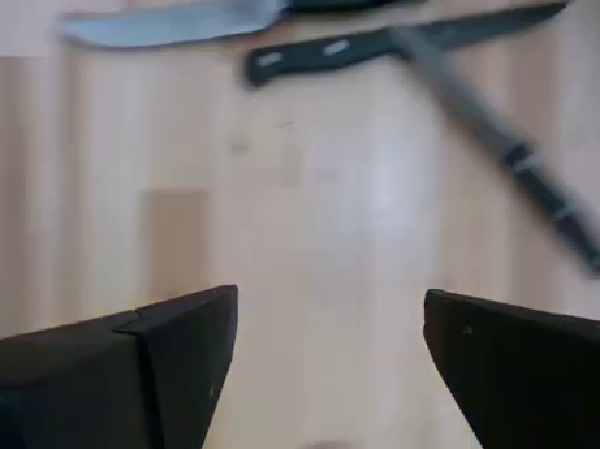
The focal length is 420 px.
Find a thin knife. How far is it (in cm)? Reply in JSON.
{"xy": [506, 146], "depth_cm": 26.3}
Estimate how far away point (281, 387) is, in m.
0.246
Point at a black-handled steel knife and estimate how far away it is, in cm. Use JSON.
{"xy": [333, 54], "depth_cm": 24.4}
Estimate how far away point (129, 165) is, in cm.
23.9
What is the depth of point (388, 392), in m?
0.253
